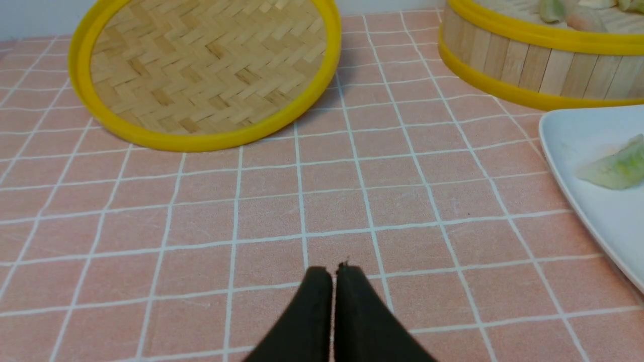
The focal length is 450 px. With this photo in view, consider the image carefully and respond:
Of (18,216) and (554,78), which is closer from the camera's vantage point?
(18,216)

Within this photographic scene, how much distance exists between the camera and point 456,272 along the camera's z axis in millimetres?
285

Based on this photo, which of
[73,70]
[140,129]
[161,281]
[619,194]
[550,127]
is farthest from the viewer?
[73,70]

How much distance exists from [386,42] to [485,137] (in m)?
0.20

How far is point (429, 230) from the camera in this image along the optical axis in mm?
312

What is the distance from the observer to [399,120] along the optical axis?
411 mm

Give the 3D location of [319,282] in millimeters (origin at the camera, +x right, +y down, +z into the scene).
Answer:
(-1, 22, 103)

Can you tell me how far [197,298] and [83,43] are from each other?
31.4 centimetres

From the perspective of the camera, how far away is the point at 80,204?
13.47 inches

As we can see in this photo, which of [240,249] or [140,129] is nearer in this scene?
[240,249]

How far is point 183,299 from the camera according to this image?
0.908ft

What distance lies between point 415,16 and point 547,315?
43.1 centimetres

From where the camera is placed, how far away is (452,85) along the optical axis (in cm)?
45.4

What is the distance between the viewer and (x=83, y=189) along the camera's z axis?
1.165 feet

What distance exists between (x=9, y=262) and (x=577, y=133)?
426 mm

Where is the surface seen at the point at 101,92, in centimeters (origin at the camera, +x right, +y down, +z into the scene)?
(-20.7, -8.8, 42.4)

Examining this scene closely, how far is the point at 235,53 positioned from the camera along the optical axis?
0.47 metres

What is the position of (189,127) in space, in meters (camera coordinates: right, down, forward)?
(-0.119, -0.052, 0.402)

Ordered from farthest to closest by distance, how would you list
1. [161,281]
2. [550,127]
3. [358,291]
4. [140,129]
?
[140,129]
[550,127]
[161,281]
[358,291]

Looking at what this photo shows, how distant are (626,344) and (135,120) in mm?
396

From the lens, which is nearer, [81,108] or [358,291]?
[358,291]

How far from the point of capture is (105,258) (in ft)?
0.99

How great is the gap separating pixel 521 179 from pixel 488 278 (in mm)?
102
